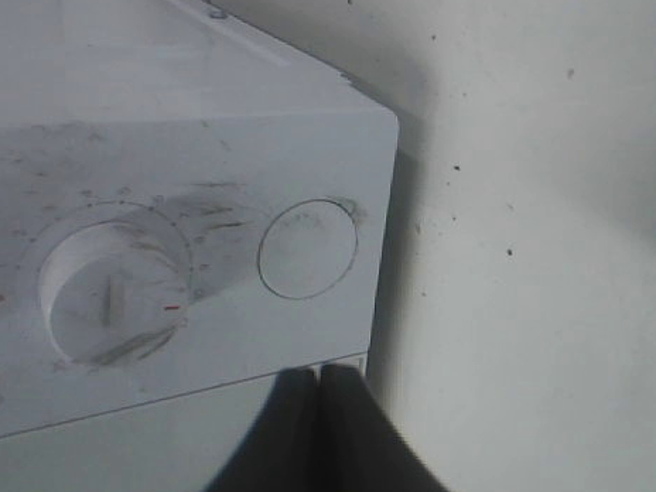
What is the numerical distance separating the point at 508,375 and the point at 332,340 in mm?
62

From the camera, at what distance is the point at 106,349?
19.0 cm

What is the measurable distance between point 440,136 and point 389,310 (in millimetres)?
76

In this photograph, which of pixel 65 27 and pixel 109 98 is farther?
pixel 65 27

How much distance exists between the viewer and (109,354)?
0.191m

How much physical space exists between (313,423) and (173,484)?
167mm

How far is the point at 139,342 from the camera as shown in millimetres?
194

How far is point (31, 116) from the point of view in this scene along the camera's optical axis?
17.8 centimetres

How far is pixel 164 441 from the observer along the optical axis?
0.770ft

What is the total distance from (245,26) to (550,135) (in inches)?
7.27

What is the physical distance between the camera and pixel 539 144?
0.638 ft

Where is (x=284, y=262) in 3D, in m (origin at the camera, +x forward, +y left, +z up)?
(0.225, 0.014, -0.005)

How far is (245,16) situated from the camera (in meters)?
0.380

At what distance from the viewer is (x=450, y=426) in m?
0.249

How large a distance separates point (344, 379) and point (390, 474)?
28mm

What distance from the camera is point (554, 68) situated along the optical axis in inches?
7.35

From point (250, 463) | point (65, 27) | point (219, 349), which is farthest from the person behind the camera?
point (65, 27)

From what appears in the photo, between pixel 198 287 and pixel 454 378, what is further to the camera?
pixel 454 378

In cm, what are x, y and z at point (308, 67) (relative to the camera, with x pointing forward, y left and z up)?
(25.9, 0.7, 6.6)

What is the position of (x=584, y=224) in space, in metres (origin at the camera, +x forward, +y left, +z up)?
(0.183, -0.066, 0.006)

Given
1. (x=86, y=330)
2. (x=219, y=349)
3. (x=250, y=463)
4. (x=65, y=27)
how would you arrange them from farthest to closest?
(x=65, y=27) → (x=219, y=349) → (x=86, y=330) → (x=250, y=463)

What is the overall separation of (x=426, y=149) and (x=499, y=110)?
0.039m
